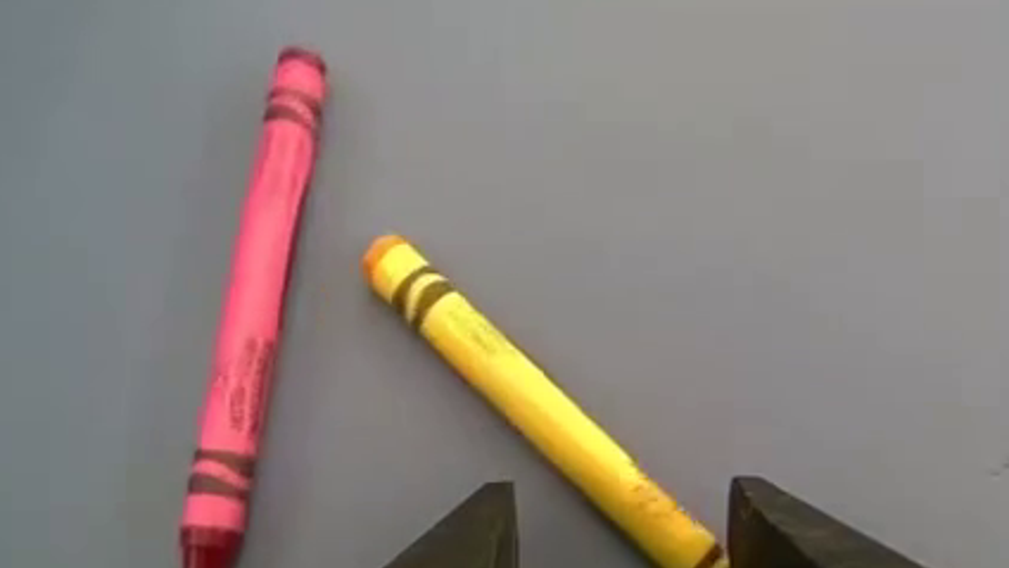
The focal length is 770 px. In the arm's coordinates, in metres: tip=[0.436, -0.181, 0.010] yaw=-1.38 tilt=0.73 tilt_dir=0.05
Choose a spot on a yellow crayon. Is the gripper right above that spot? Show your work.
Yellow crayon: pixel (544, 421)
Spot straight below the gripper: (607, 531)
Gap right in the picture ≈ -0.010 m
Gap up in the picture ≈ 0.016 m
Picture right, in the arm's axes = (cos(yaw), sin(yaw)) = (cos(-1.38), sin(-1.38)) = (0.190, -0.982)
Picture up, in the arm's axes = (-sin(yaw), cos(yaw)) = (0.982, 0.190)
Move = gap right * picture right + gap up * picture up = -0.010 * (0.190, -0.982) + 0.016 * (0.982, 0.190) = (0.014, 0.013) m
New position = tip + move = (0.436, -0.181) + (0.014, 0.013) = (0.450, -0.168) m
Distance to move = sqrt(0.014^2 + 0.013^2) = 0.019 m
Lined up (within 0.02 m)? 0.019 < 0.02, so yes
